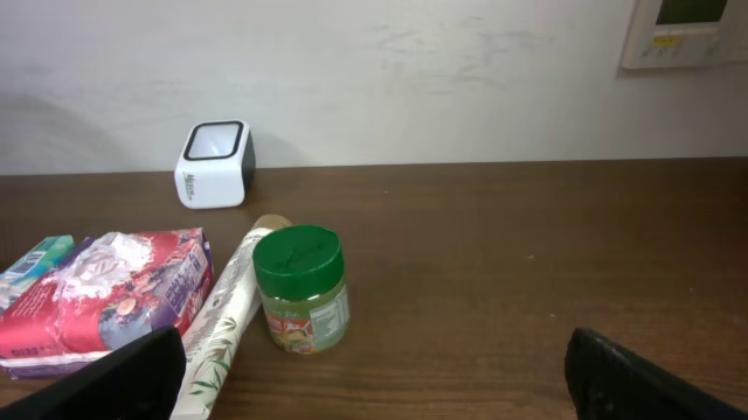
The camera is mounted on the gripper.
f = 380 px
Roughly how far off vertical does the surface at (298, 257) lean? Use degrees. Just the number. 87
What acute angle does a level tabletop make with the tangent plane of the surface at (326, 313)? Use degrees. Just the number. 87
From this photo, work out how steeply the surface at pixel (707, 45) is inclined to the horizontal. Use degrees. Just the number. 89
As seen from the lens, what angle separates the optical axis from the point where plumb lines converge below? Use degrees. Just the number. 61
